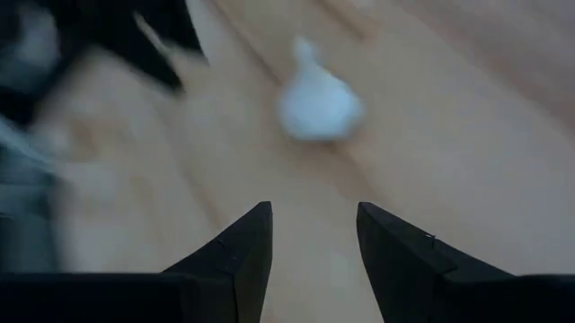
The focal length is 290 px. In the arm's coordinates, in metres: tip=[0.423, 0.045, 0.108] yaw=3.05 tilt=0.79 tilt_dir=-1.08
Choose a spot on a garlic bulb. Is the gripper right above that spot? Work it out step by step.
Garlic bulb: at (320, 108)
Going straight down, the gripper lands at: (383, 229)
Error right in the picture ≈ -0.031 m
Error up in the picture ≈ 0.085 m
Picture right, in the arm's axes = (cos(yaw), sin(yaw)) = (cos(3.05), sin(3.05)) = (-0.996, 0.091)
Picture up, in the arm's axes = (-sin(yaw), cos(yaw)) = (-0.091, -0.996)
Move = error right * picture right + error up * picture up = -0.031 * (-0.996, 0.091) + 0.085 * (-0.091, -0.996) = (0.023, -0.087) m
Target = tip + move = (0.423, 0.045) + (0.023, -0.087) = (0.446, -0.042) m
Distance to move = sqrt(0.023^2 + (-0.087)^2) = 0.090 m
Lined up (within 0.02 m)? 0.090 >= 0.02, so no
